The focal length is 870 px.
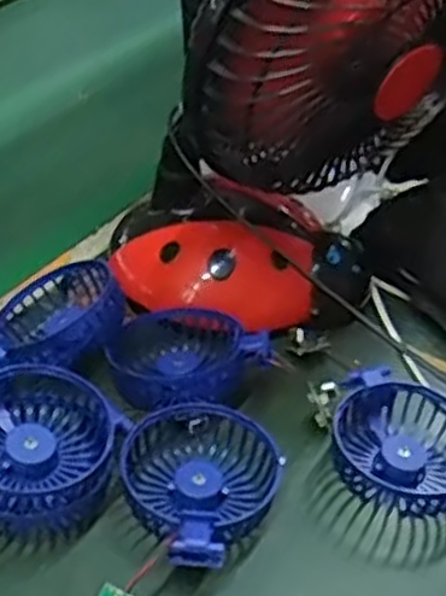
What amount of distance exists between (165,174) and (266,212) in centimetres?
8.2

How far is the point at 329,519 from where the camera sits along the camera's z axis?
506 millimetres

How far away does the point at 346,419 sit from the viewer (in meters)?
0.54

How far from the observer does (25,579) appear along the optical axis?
0.46 meters

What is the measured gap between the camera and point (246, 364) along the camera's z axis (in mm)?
538

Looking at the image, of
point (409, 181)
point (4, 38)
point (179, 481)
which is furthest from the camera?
point (4, 38)

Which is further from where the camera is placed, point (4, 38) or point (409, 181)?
point (4, 38)

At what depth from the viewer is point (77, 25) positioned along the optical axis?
0.88 metres

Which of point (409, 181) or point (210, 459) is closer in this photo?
point (210, 459)

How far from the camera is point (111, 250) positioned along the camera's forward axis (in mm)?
660

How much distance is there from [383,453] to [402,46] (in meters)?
0.23

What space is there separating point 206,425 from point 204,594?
0.11m

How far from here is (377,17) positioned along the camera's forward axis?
455 mm

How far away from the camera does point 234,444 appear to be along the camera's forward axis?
526 millimetres

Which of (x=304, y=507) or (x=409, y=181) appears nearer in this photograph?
(x=304, y=507)

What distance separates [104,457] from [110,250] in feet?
0.73

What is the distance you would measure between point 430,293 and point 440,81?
8.58 inches

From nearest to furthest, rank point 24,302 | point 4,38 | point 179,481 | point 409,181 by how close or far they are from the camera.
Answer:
point 179,481 < point 24,302 < point 409,181 < point 4,38

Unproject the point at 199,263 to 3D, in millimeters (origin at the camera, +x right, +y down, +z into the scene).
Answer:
(-17, -23, 613)

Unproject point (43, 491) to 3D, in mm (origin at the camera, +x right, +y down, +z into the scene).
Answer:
(-97, 105, 463)

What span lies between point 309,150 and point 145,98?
324 millimetres

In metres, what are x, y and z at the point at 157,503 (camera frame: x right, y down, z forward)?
(-0.037, 0.116, 0.485)

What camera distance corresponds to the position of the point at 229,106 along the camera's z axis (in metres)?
0.48
